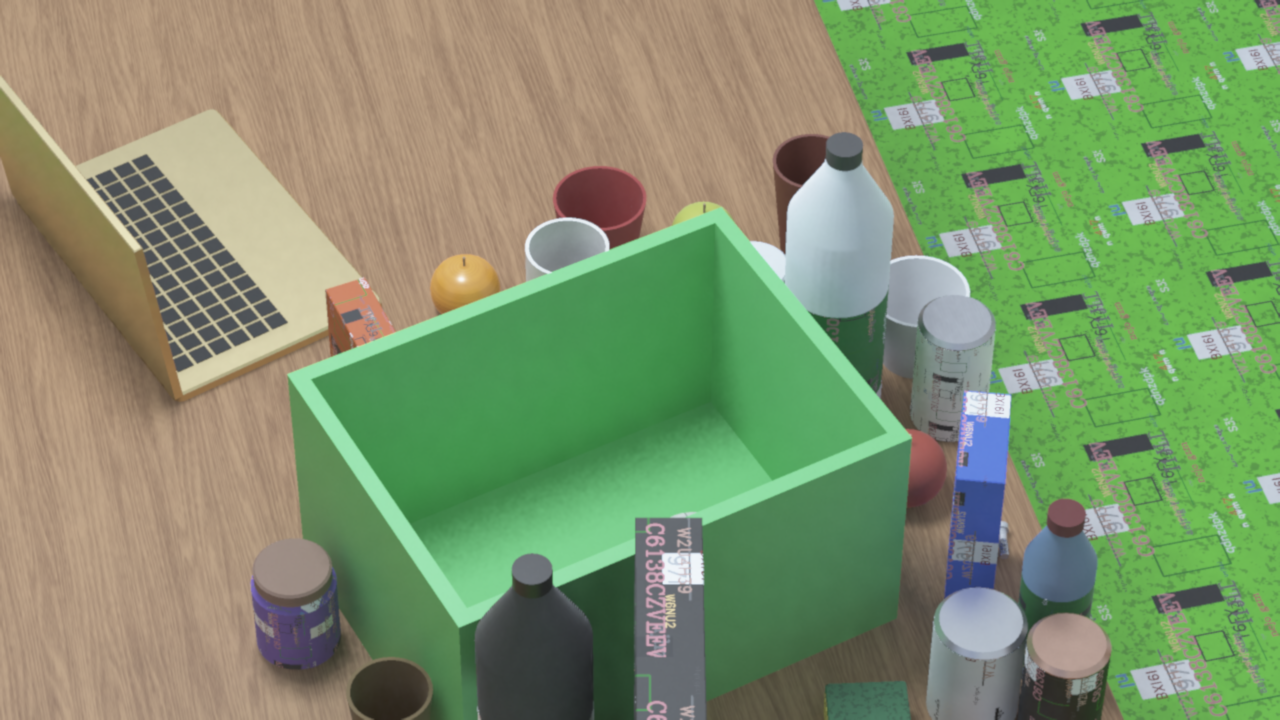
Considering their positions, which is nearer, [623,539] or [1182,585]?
[623,539]

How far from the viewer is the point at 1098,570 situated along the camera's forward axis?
4.00 meters

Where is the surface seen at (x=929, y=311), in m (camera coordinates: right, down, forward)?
(0.246, -0.041, 3.149)

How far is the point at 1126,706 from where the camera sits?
387.5 cm

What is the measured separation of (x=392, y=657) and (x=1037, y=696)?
0.51 m

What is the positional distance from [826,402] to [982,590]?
20.0 cm

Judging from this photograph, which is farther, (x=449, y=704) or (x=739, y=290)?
(x=739, y=290)

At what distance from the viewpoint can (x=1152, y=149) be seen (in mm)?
4469

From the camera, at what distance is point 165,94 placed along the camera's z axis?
351.9 cm

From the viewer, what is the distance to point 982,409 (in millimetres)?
2977

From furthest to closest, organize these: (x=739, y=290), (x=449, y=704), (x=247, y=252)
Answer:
(x=247, y=252) > (x=739, y=290) > (x=449, y=704)

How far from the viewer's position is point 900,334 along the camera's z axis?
321.3 cm

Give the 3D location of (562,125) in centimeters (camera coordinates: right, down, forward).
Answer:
(-7.3, -22.1, 349.0)

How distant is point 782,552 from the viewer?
292.7cm

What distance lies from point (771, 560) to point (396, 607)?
0.30 meters

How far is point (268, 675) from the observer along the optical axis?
302.8 centimetres

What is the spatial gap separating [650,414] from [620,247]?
0.668ft
